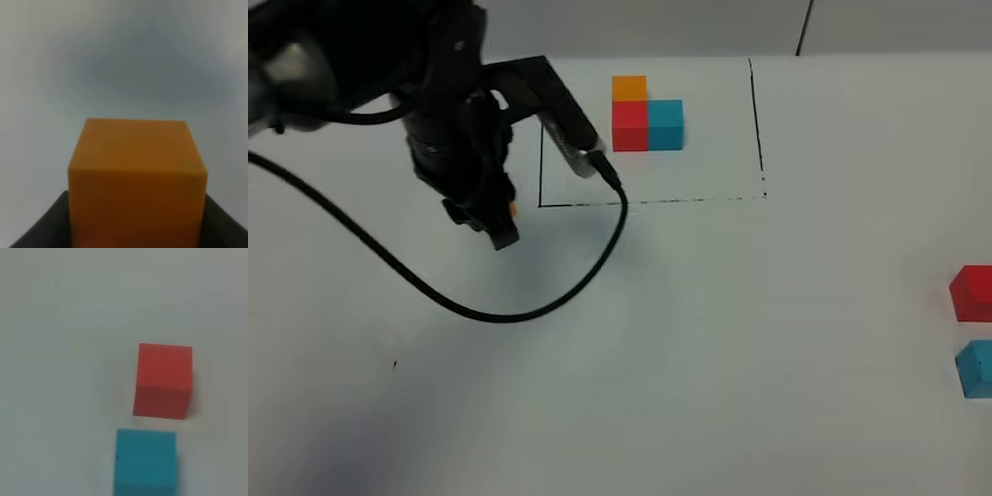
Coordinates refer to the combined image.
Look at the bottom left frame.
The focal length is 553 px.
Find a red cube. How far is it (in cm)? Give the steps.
Position in the image: (163, 379)
Edge pixels: (161, 417), (168, 345)
Span in pixels = sqrt((168 - 161)**2 + (417 - 345)**2) = 72 px
True span ~ 5.3 cm
Distance = focal length * true span / span in pixels = 553 * 5.3 / 72 = 40.7 cm
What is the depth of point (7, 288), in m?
0.512
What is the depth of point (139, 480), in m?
0.345
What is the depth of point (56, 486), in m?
0.379
